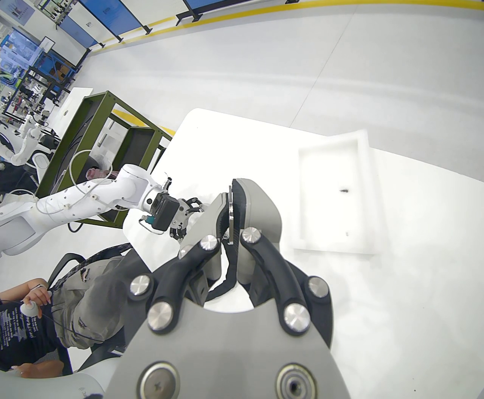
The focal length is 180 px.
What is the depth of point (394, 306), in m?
0.297
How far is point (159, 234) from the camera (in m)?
0.627
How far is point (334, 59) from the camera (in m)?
1.190
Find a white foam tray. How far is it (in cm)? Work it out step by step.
Pixel: (335, 219)
Edges: (338, 135), (338, 252)
Span in the image = 252 - 135 = 117 px
Actual span: about 25.2 cm
Depth = focal length * actual span / span in the image = 180 * 25.2 / 117 = 38.8 cm
